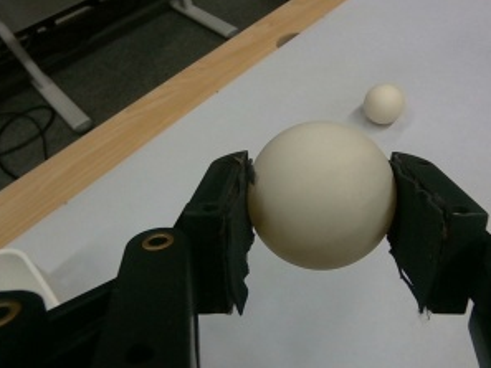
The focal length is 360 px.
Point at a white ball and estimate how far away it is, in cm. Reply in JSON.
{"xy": [384, 99], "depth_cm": 34.4}
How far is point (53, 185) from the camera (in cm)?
38.9
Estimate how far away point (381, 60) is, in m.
0.43
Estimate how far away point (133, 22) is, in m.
1.80
